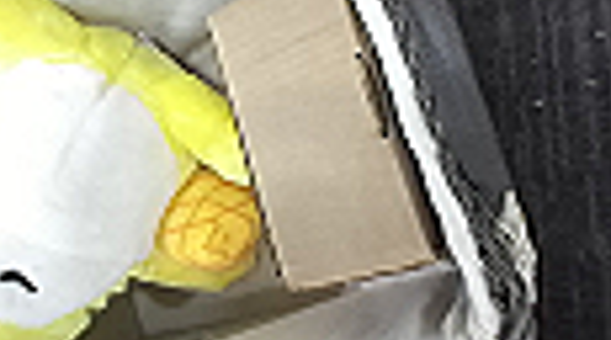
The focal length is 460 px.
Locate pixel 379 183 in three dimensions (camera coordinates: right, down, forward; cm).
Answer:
(3.6, 0.6, 22.6)

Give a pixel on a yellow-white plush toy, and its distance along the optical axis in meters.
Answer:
(61, 183), 0.283 meters

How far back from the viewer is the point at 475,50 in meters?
0.35

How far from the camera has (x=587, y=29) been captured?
0.32 m

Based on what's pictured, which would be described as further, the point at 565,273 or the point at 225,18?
the point at 565,273

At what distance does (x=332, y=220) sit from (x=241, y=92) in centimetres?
8.8

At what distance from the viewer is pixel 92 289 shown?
315mm

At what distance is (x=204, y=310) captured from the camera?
1.459 ft

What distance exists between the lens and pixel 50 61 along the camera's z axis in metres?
0.28

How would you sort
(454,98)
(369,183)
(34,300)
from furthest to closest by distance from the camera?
(34,300), (369,183), (454,98)

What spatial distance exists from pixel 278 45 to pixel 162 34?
16.8 centimetres

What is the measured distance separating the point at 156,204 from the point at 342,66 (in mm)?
167

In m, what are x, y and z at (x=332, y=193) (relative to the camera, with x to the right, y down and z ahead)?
(0.013, 0.012, 0.238)

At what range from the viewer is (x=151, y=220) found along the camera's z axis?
321 millimetres

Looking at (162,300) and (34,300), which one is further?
(162,300)

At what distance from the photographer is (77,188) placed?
0.29 meters

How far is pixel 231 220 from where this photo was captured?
329 millimetres

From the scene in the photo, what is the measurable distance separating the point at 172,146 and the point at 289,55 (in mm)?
114

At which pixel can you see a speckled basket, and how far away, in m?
(443,183), 0.198 m
